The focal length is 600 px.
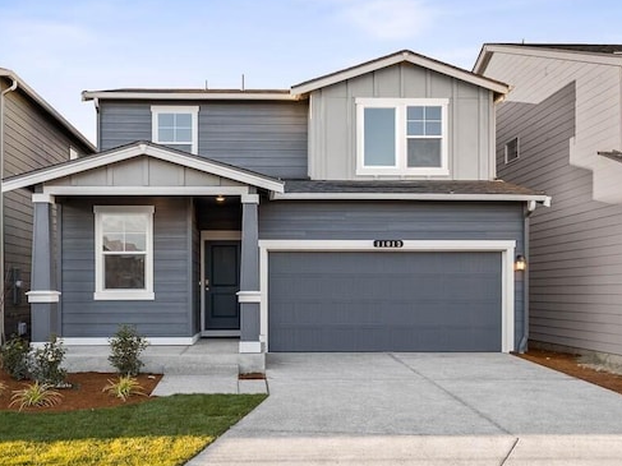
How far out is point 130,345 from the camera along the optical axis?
8584 mm

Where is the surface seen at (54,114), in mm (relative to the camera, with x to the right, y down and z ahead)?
(-5891, -2726, 13569)

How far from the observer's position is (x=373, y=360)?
1030 centimetres

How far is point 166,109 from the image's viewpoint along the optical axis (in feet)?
41.7

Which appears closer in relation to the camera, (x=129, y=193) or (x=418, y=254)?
(x=129, y=193)

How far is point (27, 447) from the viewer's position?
5135 millimetres

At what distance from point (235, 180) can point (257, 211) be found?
891 millimetres

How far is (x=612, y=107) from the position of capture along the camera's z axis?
11.3m

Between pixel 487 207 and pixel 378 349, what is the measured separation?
335 centimetres

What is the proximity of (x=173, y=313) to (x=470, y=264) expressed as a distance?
220 inches

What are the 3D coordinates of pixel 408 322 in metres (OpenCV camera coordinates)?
(1.82, 1.68, 11.33)

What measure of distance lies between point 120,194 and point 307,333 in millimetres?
4261

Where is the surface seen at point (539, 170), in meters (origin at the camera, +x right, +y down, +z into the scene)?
(5.21, -1.43, 13.86)

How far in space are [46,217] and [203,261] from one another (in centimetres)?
342

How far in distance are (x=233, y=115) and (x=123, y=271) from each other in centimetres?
432

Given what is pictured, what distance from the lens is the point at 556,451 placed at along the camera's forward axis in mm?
5328

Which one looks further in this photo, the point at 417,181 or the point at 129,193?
the point at 417,181

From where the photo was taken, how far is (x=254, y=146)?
1281 centimetres

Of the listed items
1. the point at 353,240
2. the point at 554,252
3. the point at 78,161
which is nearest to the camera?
the point at 78,161

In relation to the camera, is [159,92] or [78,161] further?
[159,92]

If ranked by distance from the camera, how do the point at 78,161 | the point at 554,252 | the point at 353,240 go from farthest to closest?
the point at 554,252
the point at 353,240
the point at 78,161

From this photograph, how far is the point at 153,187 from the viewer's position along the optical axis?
934 cm

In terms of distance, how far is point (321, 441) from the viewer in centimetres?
556
